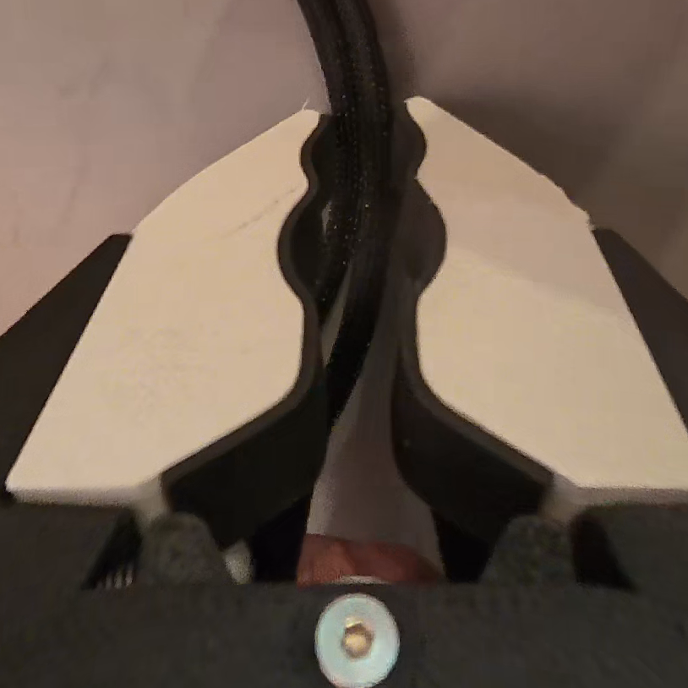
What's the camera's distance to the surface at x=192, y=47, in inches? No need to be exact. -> 6 inches
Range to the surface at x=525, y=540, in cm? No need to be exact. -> 6 centimetres
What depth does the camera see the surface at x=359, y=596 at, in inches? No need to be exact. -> 2 inches
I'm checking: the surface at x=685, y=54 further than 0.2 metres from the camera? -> no
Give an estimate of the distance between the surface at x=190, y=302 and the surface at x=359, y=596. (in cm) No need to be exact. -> 4 centimetres
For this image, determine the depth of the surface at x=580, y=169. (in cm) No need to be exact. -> 14 centimetres
